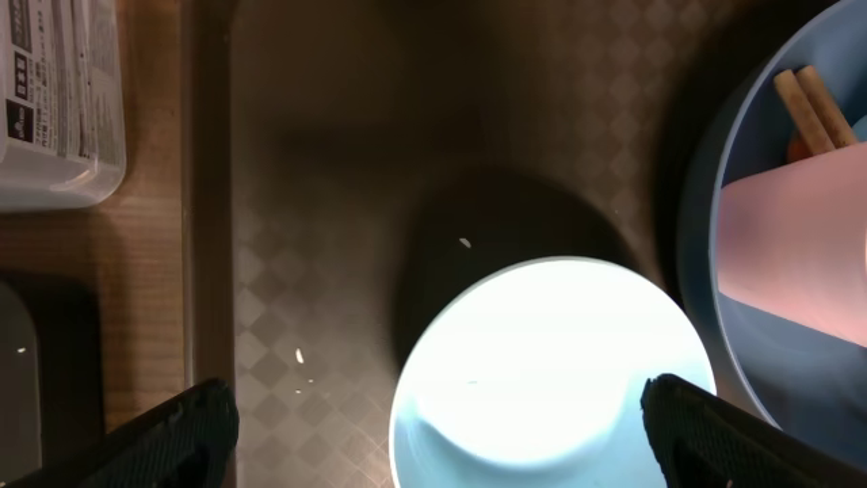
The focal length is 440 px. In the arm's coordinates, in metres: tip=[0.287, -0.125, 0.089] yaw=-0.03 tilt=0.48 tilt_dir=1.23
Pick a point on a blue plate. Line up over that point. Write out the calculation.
Blue plate: pixel (698, 244)
Where the gripper would land: (398, 322)
Gap right in the image ≈ 0.111 m
Gap up in the image ≈ 0.035 m
Image right, in the arm's axes = (cos(yaw), sin(yaw)) = (cos(-0.03), sin(-0.03)) = (1.000, -0.030)
Image up, in the arm's axes = (-sin(yaw), cos(yaw)) = (0.030, 1.000)
Move = gap right × image right + gap up × image up = 0.111 × (1.000, -0.030) + 0.035 × (0.030, 1.000) = (0.112, 0.032) m
Target = tip + move = (0.287, -0.125) + (0.112, 0.032) = (0.399, -0.093) m
Length of the move = √(0.112² + 0.032²) = 0.116 m
Lined up before moving (within 0.02 m)? 0.116 ≥ 0.02, so no
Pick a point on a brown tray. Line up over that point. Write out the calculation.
Brown tray: pixel (324, 204)
Where the gripper would land: (398, 322)
Gap right in the image ≈ -0.032 m
Gap up in the image ≈ 0.051 m
Image right, in the arm's axes = (cos(yaw), sin(yaw)) = (cos(-0.03), sin(-0.03)) = (1.000, -0.030)
Image up, in the arm's axes = (-sin(yaw), cos(yaw)) = (0.030, 1.000)
Move = gap right × image right + gap up × image up = -0.032 × (1.000, -0.030) + 0.051 × (0.030, 1.000) = (-0.030, 0.052) m
Target = tip + move = (0.287, -0.125) + (-0.030, 0.052) = (0.257, -0.073) m
Length of the move = √((-0.030)² + 0.052²) = 0.060 m
Lined up before moving (within 0.02 m)? 0.060 ≥ 0.02, so no
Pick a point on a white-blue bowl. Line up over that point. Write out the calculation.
White-blue bowl: pixel (550, 374)
Where the gripper would land: (398, 322)
Gap right in the image ≈ 0.069 m
Gap up in the image ≈ -0.024 m
Image right, in the arm's axes = (cos(yaw), sin(yaw)) = (cos(-0.03), sin(-0.03)) = (1.000, -0.030)
Image up, in the arm's axes = (-sin(yaw), cos(yaw)) = (0.030, 1.000)
Move = gap right × image right + gap up × image up = 0.069 × (1.000, -0.030) + (-0.024) × (0.030, 1.000) = (0.068, -0.026) m
Target = tip + move = (0.287, -0.125) + (0.068, -0.026) = (0.355, -0.151) m
Length of the move = √(0.068² + (-0.026)²) = 0.073 m
Lined up before moving (within 0.02 m)? 0.073 ≥ 0.02, so no
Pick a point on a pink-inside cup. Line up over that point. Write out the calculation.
Pink-inside cup: pixel (791, 251)
Where the gripper would land: (398, 322)
Gap right in the image ≈ 0.129 m
Gap up in the image ≈ 0.034 m
Image right, in the arm's axes = (cos(yaw), sin(yaw)) = (cos(-0.03), sin(-0.03)) = (1.000, -0.030)
Image up, in the arm's axes = (-sin(yaw), cos(yaw)) = (0.030, 1.000)
Move = gap right × image right + gap up × image up = 0.129 × (1.000, -0.030) + 0.034 × (0.030, 1.000) = (0.130, 0.030) m
Target = tip + move = (0.287, -0.125) + (0.130, 0.030) = (0.417, -0.095) m
Length of the move = √(0.130² + 0.030²) = 0.133 m
Lined up before moving (within 0.02 m)? 0.133 ≥ 0.02, so no
